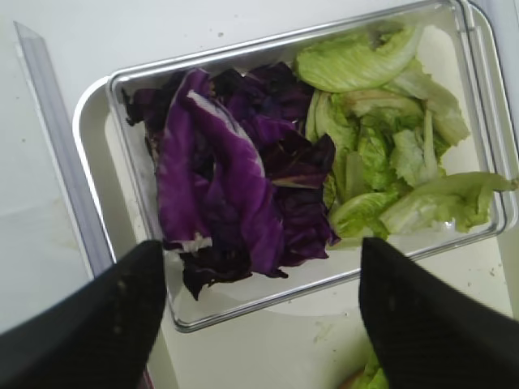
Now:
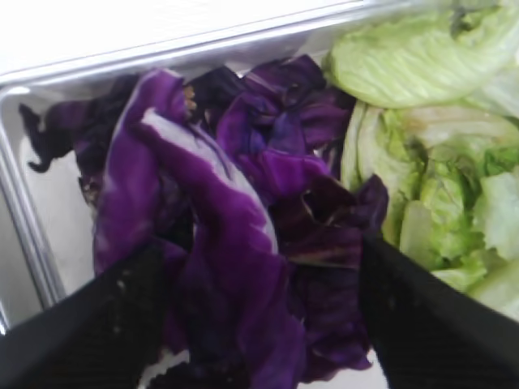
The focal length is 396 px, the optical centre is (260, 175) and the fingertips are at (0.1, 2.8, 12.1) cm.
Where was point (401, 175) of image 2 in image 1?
[345, 136]
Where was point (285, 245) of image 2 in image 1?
[270, 174]
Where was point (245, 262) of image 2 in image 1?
[244, 182]
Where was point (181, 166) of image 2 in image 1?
[207, 124]
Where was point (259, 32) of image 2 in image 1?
[253, 45]
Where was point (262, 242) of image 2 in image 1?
[255, 169]
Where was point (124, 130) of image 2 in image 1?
[176, 102]
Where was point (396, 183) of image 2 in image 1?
[342, 141]
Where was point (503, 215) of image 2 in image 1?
[408, 157]
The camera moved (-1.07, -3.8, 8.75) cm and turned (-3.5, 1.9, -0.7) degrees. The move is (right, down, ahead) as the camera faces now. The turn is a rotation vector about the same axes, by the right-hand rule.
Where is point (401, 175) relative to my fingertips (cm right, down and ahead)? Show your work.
In image 1: (345, 136)
Lens distortion: small
With the camera's turn undone = (345, 136) rotated by (3.5, -1.9, 0.7) degrees = (333, 113)
Parallax in x = 333 − 401 = -68 px
Pixels from centre = 333 − 260 = 73 px
Depth = (focal length × move right − pixels from centre × move ahead) / parallax = (396 × (-1.07) − 73 × 8.75) / (-68) = (-423.72 − 638.75) / (-68) = -1062.47 / (-68) = 15.6 cm
Right of the camera = (x − centre x) × depth / focal length = (401 − 260) × 15.6 / 396 = 5.6 cm
Down from the camera = (y − centre y) × depth / focal length = (175 − 175) × 15.6 / 396 = 0.0 cm
From the fingertips = (right, down, depth) − fingertips = (5.6, 0.0, 15.6) − (0.1, 2.8, 12.1) = (5.5, -2.8, 3.5) cm
If I closed now, would that point be between the fingertips? no
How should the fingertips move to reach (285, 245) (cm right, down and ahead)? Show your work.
In image 1: (270, 174)
Lens distortion: small
With the camera's turn undone = (270, 174) rotated by (3.5, -1.9, 0.7) degrees = (257, 150)
Parallax in y = 150 − 245 = -95 px
Pixels from centre = 150 − 175 = -25 px
Depth = (focal length × move down − pixels from centre × move ahead) / parallax = (396 × (-3.8) − (-25) × 8.75) / (-95) = (-1504.8 − (-218.75)) / (-95) = -1286.05 / (-95) = 13.5 cm
Right of the camera = (x − centre x) × depth / focal length = (285 − 260) × 13.5 / 396 = 0.9 cm
Down from the camera = (y − centre y) × depth / focal length = (245 − 175) × 13.5 / 396 = 2.4 cm
From the fingertips = (right, down, depth) − fingertips = (0.9, 2.4, 13.5) − (0.1, 2.8, 12.1) = (0.8, -0.4, 1.4) cm
If I closed now, would that point be between the fingertips? maybe
